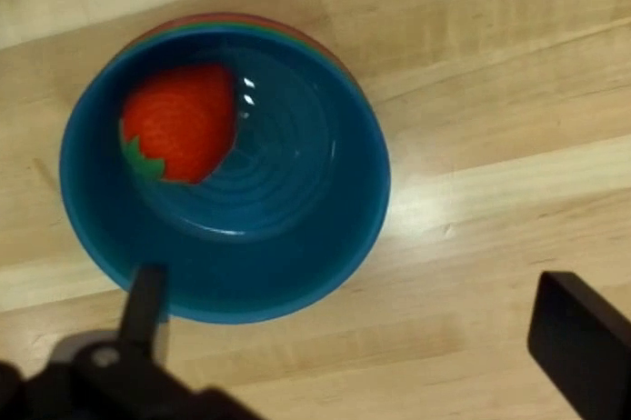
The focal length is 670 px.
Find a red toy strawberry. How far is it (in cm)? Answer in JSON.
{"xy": [181, 125], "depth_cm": 24.8}
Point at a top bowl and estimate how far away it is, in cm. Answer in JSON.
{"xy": [277, 280], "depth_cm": 28.6}
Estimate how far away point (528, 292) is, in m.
0.337
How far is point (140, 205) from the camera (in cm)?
30.3
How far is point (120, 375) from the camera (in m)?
0.108
